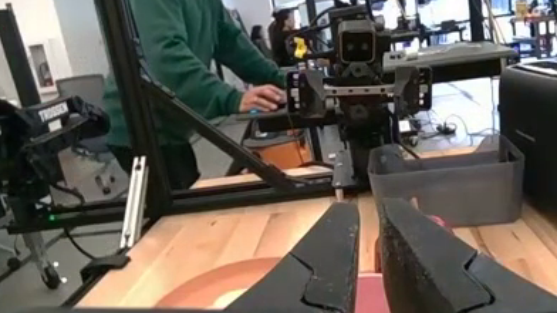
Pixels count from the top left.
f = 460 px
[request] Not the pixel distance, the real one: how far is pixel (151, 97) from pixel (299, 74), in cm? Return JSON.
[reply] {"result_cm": 29.4}
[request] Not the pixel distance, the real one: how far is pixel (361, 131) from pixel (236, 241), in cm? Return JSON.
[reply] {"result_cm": 25.6}
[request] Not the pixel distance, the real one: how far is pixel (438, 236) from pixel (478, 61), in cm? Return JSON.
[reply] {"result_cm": 118.5}
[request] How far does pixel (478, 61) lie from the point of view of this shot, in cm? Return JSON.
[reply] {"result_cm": 113.1}
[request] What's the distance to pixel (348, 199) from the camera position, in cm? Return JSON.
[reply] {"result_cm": 72.6}
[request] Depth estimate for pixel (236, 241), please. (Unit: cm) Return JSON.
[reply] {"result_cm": 66.0}
